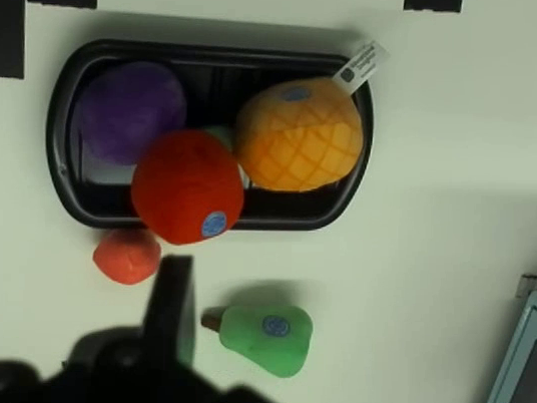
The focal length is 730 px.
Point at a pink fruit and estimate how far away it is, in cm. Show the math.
Pixel: (128, 257)
Endpoints: (126, 230), (126, 285)
Apparent span = 285 − 230 = 55 px
Real span ≈ 4.5 cm
Depth = focal length × real span / apparent span = 730 × 4.5 / 55 = 59.7 cm
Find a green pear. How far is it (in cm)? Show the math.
Pixel: (273, 338)
Endpoints: (219, 339), (311, 339)
Apparent span = 311 − 219 = 92 px
Real span ≈ 8.2 cm
Depth = focal length × real span / apparent span = 730 × 8.2 / 92 = 65.1 cm
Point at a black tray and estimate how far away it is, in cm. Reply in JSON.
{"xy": [324, 215], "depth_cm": 63.0}
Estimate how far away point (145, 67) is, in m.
0.538
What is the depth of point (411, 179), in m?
0.659
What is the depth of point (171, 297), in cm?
13.5
